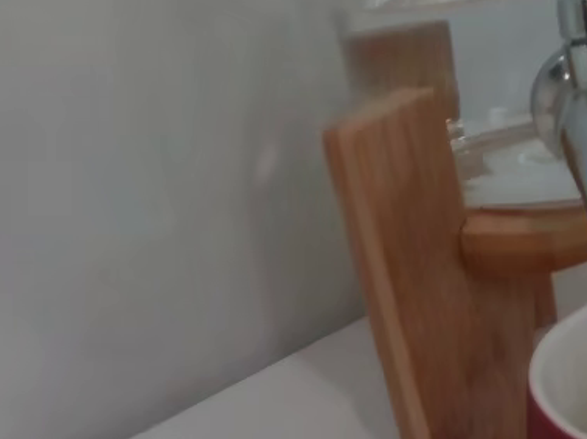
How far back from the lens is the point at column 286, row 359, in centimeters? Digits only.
43.2
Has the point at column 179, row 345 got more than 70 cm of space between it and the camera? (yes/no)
No
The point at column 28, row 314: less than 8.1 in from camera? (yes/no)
No
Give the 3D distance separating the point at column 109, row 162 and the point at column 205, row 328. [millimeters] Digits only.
90
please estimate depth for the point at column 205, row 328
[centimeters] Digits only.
42.7
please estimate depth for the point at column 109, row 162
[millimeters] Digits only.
388
